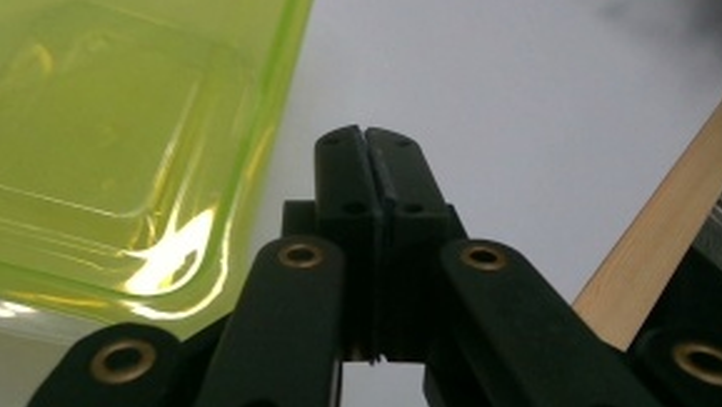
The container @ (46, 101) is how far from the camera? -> roughly 18.4 cm
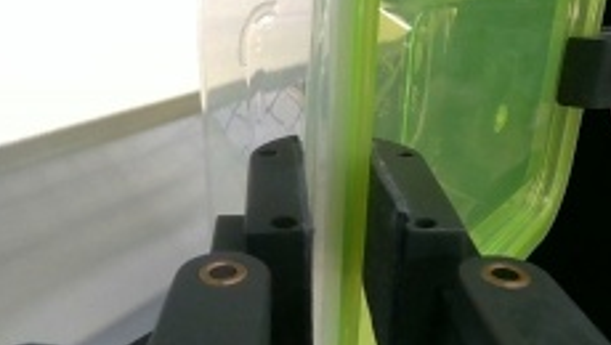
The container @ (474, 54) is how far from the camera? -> roughly 18.9 cm
